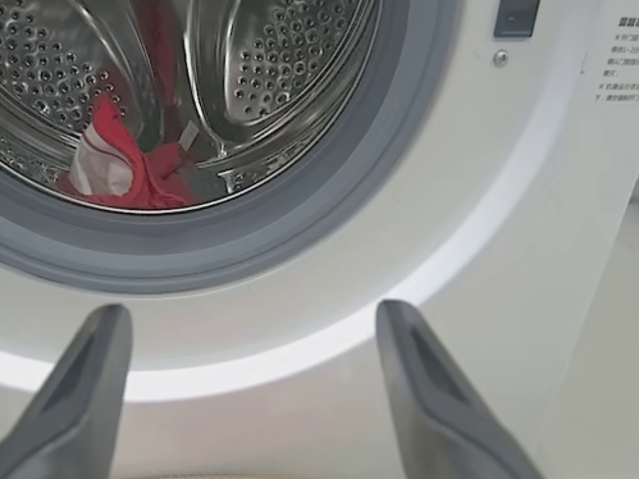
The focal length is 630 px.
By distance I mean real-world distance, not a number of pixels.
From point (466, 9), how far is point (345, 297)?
0.550 feet

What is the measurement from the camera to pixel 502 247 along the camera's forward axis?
364mm

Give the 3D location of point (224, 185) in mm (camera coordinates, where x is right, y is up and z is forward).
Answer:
(-59, 34, 391)

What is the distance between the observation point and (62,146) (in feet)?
1.226

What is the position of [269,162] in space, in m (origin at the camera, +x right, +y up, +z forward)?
(-0.030, 0.048, 0.385)

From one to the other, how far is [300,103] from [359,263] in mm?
102

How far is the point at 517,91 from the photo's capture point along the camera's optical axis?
322mm

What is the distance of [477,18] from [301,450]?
289 mm

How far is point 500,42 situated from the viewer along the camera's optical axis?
30.9 cm

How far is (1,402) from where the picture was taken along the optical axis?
351 millimetres

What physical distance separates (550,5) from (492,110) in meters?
0.054

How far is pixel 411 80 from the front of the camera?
328 mm

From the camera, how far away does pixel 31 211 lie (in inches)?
12.74

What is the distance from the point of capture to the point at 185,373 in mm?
378

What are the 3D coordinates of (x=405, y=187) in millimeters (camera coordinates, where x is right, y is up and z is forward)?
(46, 28, 346)

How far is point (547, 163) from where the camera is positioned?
34.1 centimetres

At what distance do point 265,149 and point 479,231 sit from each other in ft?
0.439

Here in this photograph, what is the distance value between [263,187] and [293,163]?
0.024m
